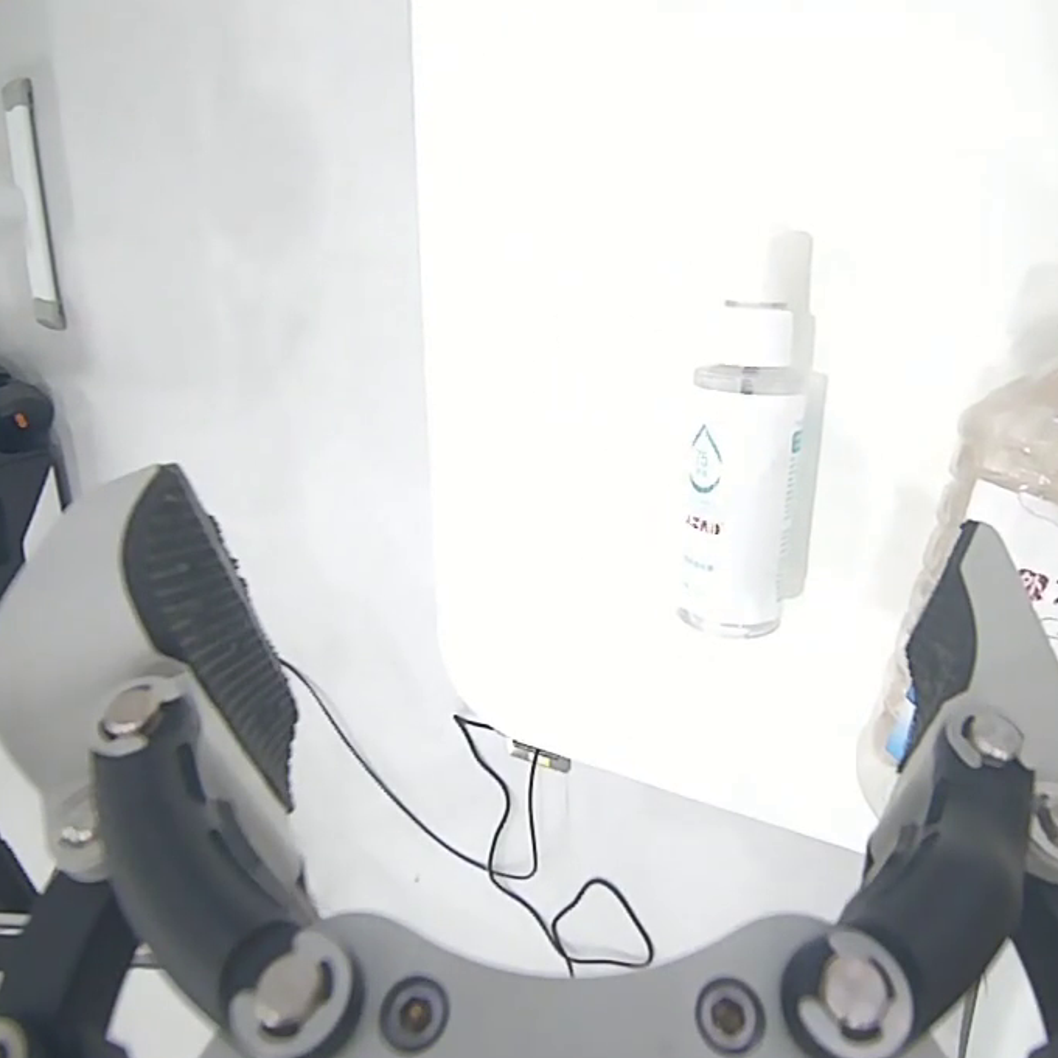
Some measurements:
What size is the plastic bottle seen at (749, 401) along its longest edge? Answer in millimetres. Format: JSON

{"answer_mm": 130}

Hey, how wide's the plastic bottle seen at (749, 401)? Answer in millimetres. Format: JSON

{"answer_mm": 37}

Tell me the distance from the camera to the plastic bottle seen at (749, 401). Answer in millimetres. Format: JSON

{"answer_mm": 246}

